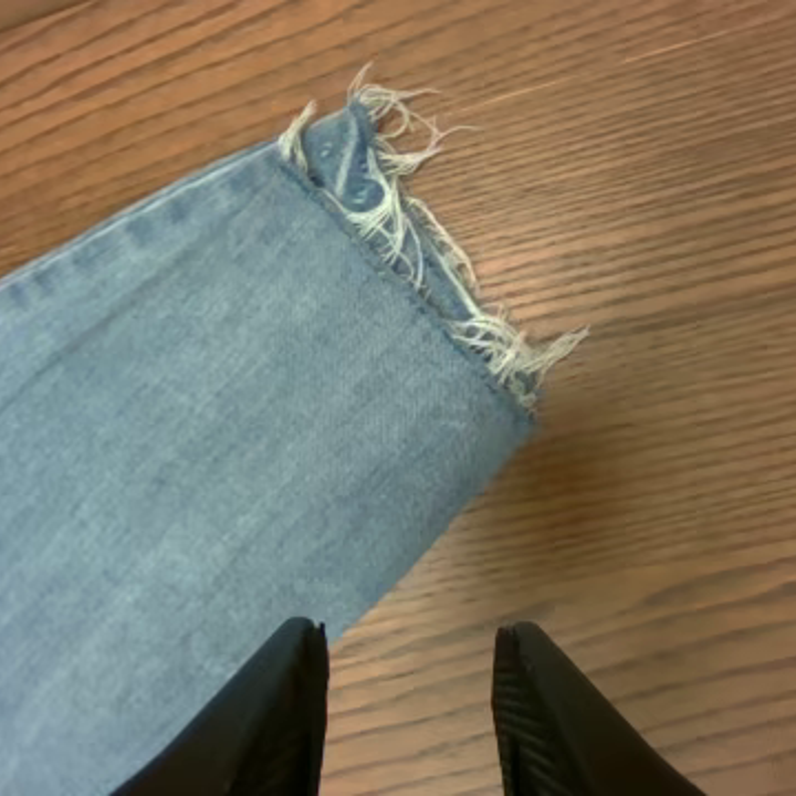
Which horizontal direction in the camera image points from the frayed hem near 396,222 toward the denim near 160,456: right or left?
Left.

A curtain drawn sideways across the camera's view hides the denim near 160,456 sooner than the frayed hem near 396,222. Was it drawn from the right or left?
Left.

